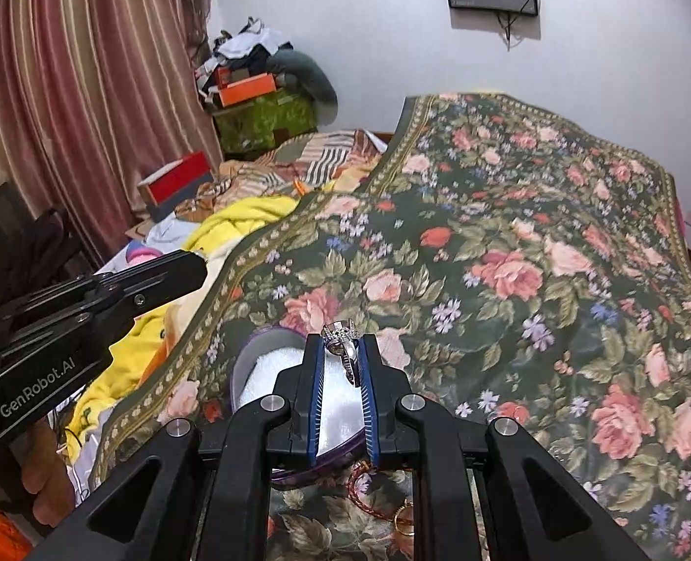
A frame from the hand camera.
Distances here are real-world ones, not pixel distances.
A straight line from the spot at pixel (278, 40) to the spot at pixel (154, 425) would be 67.7 in long.
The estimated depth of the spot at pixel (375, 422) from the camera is 3.0 in.
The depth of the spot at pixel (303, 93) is 57.9 in.
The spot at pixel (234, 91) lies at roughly 47.4 in from the camera.
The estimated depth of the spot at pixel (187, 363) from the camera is 10.3 in.
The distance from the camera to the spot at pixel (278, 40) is 47.3 in.
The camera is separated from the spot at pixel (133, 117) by 46.6 in.
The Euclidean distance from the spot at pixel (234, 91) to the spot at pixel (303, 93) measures 16.8 in.
